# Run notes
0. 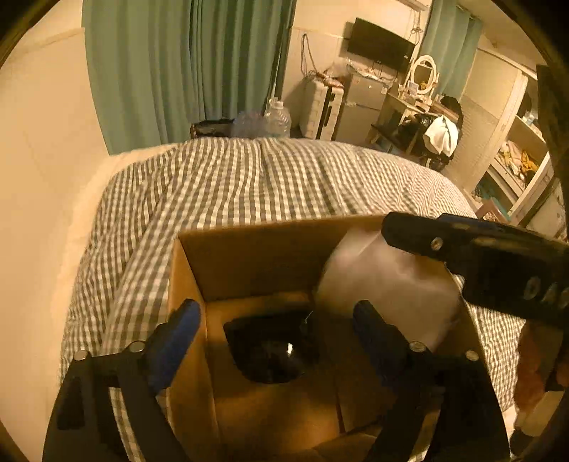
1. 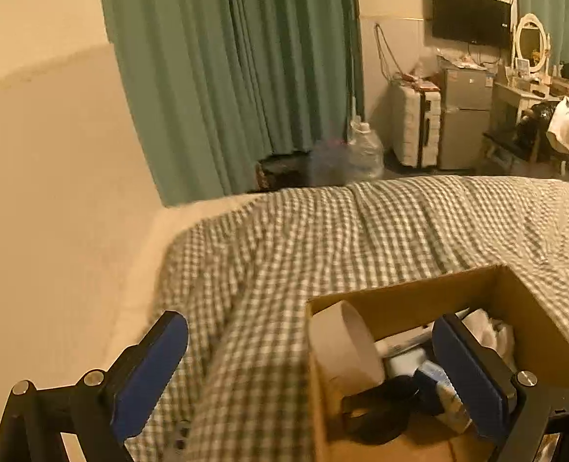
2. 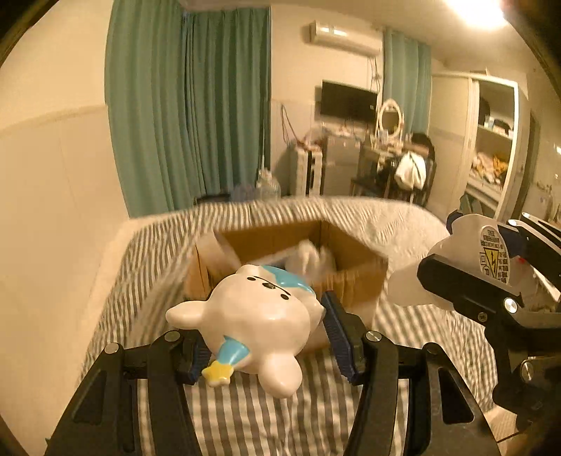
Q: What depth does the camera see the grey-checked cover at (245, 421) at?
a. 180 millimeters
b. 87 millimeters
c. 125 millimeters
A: a.
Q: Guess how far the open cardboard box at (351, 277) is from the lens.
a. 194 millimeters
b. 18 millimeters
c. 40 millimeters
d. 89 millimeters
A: a.
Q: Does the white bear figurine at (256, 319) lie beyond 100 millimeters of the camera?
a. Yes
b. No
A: b.
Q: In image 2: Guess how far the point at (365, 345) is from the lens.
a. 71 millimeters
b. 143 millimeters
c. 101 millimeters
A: a.
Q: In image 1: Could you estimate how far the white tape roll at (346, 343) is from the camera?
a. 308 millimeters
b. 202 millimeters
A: b.
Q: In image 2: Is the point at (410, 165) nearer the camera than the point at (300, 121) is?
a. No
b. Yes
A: b.
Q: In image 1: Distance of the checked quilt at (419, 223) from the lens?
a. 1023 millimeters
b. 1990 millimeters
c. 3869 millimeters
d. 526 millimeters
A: d.
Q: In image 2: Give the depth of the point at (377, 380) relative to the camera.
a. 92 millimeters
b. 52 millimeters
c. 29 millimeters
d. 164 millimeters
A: b.
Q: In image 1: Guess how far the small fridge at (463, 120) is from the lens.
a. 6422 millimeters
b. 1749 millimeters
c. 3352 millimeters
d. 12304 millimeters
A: b.
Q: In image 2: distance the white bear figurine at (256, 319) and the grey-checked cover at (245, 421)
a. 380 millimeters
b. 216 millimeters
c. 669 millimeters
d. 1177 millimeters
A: b.
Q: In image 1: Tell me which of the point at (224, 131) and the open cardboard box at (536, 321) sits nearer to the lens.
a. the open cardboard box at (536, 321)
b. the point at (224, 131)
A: a.
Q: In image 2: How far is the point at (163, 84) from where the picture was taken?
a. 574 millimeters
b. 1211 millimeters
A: b.
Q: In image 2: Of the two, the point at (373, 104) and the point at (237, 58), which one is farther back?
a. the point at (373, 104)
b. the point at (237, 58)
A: a.
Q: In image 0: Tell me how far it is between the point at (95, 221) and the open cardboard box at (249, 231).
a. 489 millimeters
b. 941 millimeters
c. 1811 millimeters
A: a.
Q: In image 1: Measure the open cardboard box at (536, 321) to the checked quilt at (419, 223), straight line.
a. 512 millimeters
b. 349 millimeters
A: b.
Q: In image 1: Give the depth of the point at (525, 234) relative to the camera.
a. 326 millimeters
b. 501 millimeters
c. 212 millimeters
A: b.
